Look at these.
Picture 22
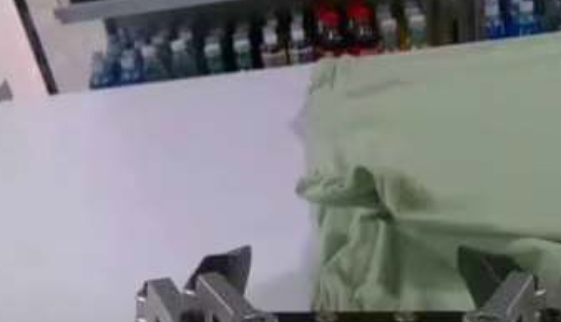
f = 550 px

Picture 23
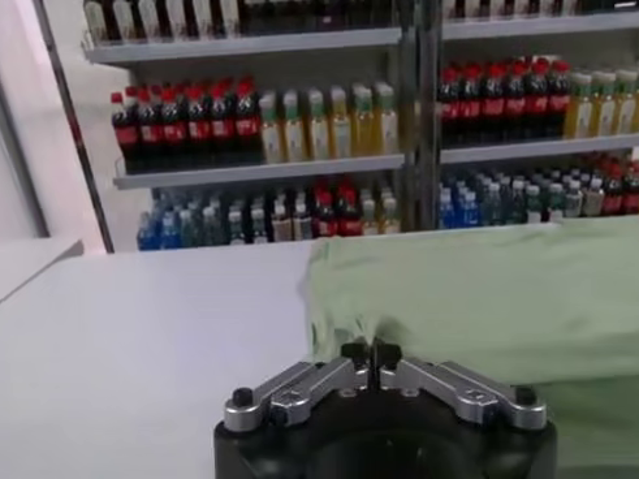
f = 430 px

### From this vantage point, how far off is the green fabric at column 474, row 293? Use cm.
38.6

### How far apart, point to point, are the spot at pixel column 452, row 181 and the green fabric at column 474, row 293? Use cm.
122.5

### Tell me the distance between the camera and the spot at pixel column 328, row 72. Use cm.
155.1

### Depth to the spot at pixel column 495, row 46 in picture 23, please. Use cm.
151.5

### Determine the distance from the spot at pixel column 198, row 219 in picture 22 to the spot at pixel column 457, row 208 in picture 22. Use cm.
14.5

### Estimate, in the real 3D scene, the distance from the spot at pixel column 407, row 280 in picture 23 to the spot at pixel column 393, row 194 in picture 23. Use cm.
111.5

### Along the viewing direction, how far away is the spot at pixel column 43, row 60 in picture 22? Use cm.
128.7

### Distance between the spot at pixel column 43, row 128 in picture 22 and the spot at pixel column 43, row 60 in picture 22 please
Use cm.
91.0

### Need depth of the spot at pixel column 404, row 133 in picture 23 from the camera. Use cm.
130.5

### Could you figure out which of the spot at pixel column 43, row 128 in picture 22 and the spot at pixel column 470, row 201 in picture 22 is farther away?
spot at pixel column 43, row 128 in picture 22

